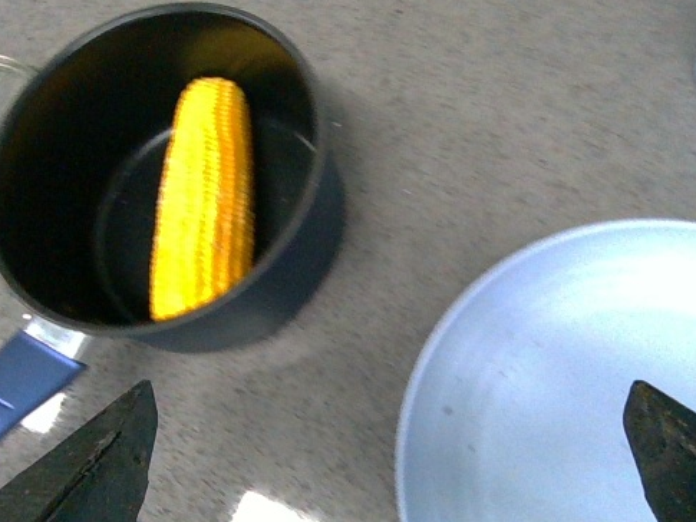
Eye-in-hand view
the plate at pixel <524, 511> alignment move from the tool axis: Right 7.7 cm, down 15.1 cm
lateral correction for the corn: Left 7.2 cm
TCP advance needed to reach the corn: 18.6 cm
the plate at pixel <524, 511> camera depth: 25.3 cm
